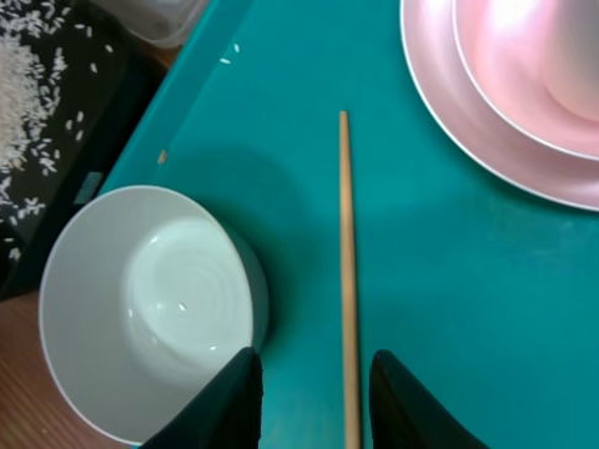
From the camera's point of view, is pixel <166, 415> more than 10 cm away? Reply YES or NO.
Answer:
YES
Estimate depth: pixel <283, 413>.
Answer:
The camera is separated from pixel <283, 413> by 21.5 cm.
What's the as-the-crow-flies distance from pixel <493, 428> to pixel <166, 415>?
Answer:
The segment joining pixel <493, 428> and pixel <166, 415> has a length of 15.8 cm.
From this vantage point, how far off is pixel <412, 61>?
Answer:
Looking through the camera, pixel <412, 61> is about 18.0 cm away.
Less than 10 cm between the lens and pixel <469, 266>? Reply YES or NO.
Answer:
NO
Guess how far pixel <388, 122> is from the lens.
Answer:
Along the camera's viewing axis, pixel <388, 122> is 20.4 cm out.
